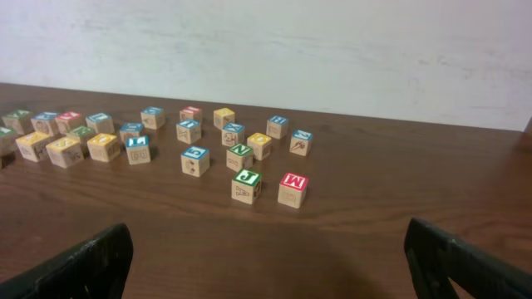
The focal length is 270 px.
- In this image, how far are the gripper's fingertips from the yellow block at column 34, row 137?
- 446 millimetres.
